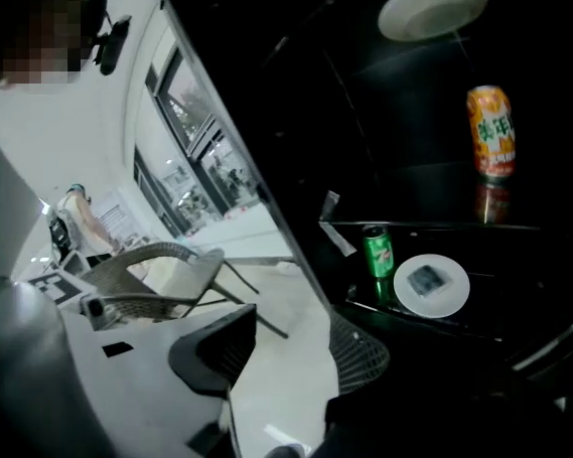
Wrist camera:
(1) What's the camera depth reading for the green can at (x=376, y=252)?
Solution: Roughly 0.26 m
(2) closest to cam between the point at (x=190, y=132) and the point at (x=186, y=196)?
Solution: The point at (x=190, y=132)
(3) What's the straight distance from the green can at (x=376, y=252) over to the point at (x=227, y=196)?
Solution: Roughly 1.43 m
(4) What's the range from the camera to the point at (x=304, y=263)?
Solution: Roughly 0.23 m
